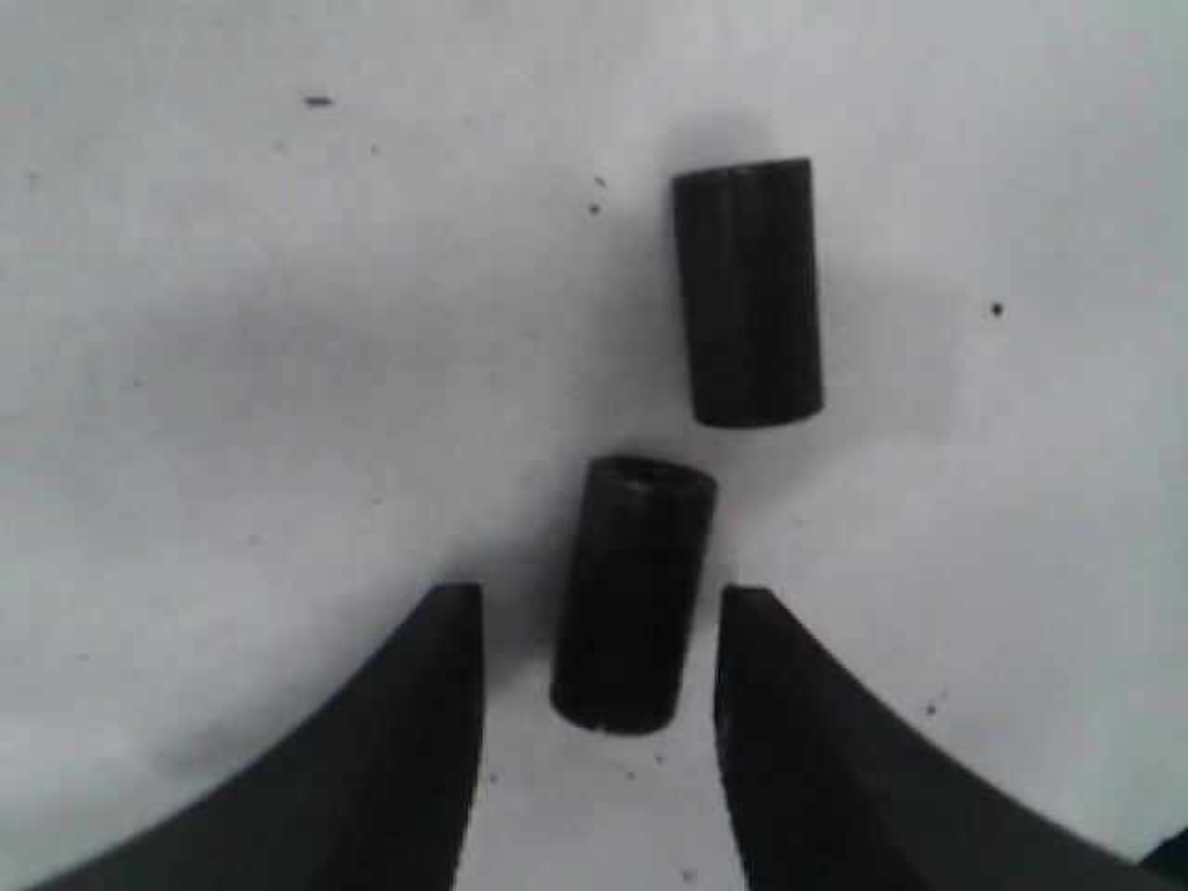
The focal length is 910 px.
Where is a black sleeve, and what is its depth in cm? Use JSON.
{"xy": [632, 589], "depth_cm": 11.7}
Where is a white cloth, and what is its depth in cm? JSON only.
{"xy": [225, 336], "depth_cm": 11.0}
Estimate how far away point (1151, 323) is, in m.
0.162
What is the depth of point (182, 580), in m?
0.113
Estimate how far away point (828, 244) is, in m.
0.136
